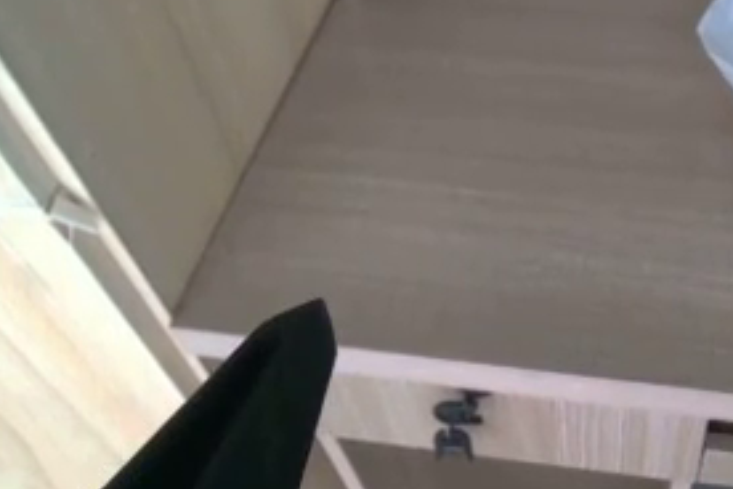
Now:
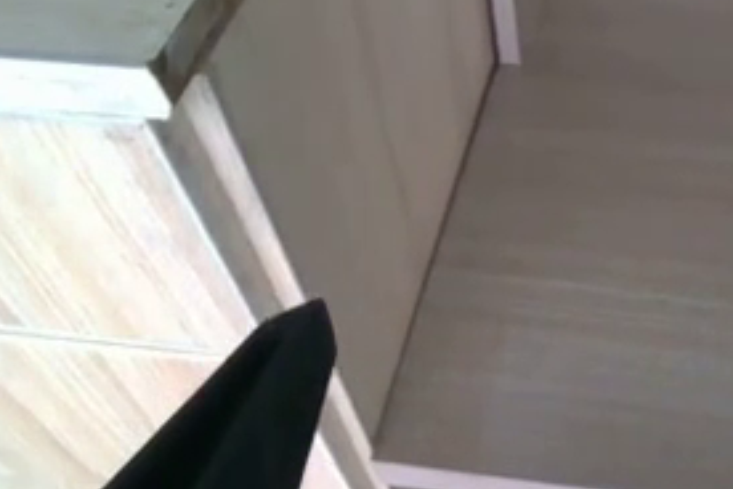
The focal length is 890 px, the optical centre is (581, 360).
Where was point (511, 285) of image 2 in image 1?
[320, 181]
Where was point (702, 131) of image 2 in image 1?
[519, 50]
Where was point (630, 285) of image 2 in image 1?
[430, 181]
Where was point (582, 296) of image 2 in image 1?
[385, 190]
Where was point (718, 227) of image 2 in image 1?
[520, 132]
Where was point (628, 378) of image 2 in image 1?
[415, 259]
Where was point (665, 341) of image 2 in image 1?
[454, 227]
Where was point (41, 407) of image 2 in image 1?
out of view
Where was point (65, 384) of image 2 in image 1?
out of view
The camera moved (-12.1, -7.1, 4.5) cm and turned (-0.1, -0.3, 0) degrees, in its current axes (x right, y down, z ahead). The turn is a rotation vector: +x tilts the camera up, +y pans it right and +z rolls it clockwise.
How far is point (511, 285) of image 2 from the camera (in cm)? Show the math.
Match in image 1: (320, 181)
Lens distortion: small
Corrected for the turn = (320, 181) rotated by (0.1, 0.3, 0) degrees = (325, 180)
Shift in x = 325 - 511 = -186 px
Pixels from centre = 325 - 581 = -256 px
Depth = (focal length * move right - pixels from centre * move ahead) / shift = (890 * (-12.1) - (-256) * 4.5) / (-186) = (-10769 - (-1152)) / (-186) = -9617 / (-186) = 51.7 cm
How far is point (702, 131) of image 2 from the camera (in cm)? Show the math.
Match in image 1: (519, 50)
Lens distortion: small
Corrected for the turn = (519, 50) rotated by (0.1, 0.3, 0) degrees = (524, 48)
Shift in x = 524 - 702 = -178 px
Pixels from centre = 524 - 581 = -57 px
Depth = (focal length * move right - pixels from centre * move ahead) / shift = (890 * (-12.1) - (-57) * 4.5) / (-178) = (-10769 - (-256.5)) / (-178) = -10512.5 / (-178) = 59.1 cm
